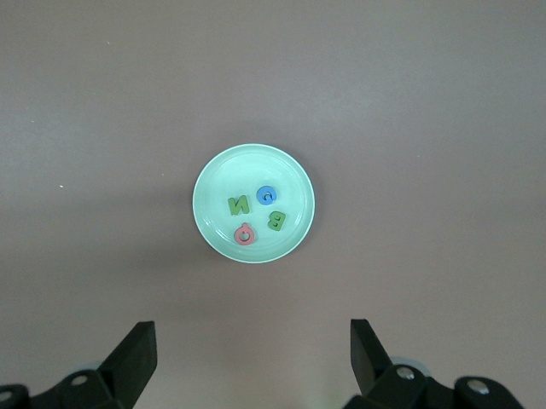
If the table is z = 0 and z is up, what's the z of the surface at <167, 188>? Roughly 0.0 inches.
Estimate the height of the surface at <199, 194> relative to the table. Roughly 0.6 inches.
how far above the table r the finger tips Roughly 15.7 inches.
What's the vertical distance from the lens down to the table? Roughly 21.5 inches.
